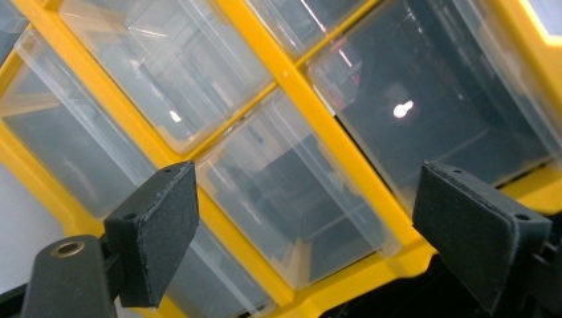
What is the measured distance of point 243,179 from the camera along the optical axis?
183 millimetres

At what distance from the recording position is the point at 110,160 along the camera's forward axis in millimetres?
201

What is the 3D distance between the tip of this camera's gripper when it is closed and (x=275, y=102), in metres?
0.06

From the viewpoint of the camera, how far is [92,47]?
6.90 inches

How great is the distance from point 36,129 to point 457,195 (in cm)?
25.9

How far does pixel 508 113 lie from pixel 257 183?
0.14 meters

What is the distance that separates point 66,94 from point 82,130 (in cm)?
3.0

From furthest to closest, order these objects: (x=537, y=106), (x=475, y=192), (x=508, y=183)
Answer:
1. (x=508, y=183)
2. (x=537, y=106)
3. (x=475, y=192)

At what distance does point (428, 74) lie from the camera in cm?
14.4

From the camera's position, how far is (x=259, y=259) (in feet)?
0.63

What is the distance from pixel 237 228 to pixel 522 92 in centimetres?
17.0

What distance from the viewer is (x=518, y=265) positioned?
0.06 meters

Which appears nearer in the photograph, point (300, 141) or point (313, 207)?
point (300, 141)

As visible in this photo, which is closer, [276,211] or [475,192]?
[475,192]

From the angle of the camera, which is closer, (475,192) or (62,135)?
(475,192)

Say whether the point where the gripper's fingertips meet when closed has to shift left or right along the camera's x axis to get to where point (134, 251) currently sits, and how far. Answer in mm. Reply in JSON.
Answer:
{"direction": "left", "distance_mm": 43}

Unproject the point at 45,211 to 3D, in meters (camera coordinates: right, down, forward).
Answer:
(-0.179, 0.040, 0.218)

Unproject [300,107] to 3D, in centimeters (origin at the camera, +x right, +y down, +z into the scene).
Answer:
(1.1, -2.7, 15.5)

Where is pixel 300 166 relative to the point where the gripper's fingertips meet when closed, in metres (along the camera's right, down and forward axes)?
(0.003, -0.002, 0.061)

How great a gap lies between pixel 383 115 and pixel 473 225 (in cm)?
9.2

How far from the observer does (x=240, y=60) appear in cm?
15.4

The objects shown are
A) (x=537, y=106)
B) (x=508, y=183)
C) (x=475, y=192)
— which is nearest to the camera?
(x=475, y=192)

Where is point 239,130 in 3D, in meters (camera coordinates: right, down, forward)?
(-0.025, -0.017, 0.173)

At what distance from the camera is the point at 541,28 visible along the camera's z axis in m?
0.12

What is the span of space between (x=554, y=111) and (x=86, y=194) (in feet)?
0.94

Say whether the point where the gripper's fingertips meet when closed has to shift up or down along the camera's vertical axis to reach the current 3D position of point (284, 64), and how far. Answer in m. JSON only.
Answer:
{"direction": "up", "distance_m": 0.056}

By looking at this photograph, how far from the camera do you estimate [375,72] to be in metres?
0.15
